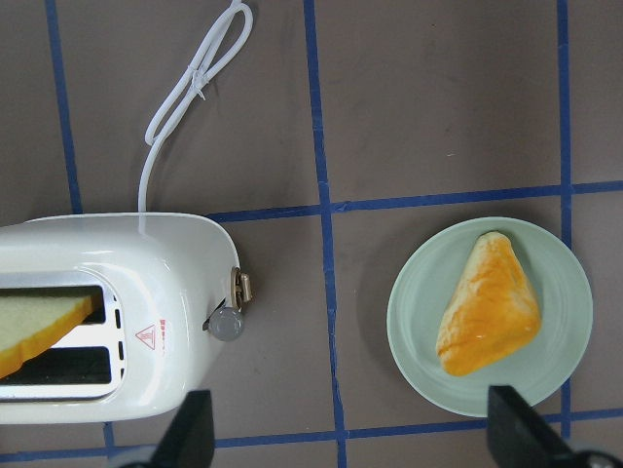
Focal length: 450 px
How far is the toaster from the end of the gripper fingers? No need to be exact.
0.18 m

